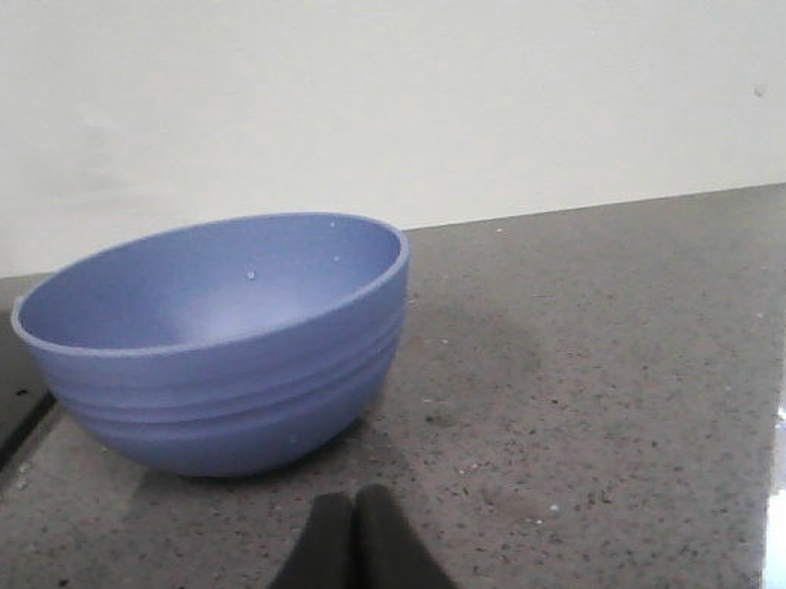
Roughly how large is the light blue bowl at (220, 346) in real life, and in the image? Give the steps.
True span: about 12.0 cm
Edges: (46, 379), (402, 320)
Apparent span = sqrt((402 - 46)^2 + (379 - 320)^2) = 361 px
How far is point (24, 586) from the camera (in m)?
0.24
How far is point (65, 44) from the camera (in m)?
0.52
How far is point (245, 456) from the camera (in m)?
0.24
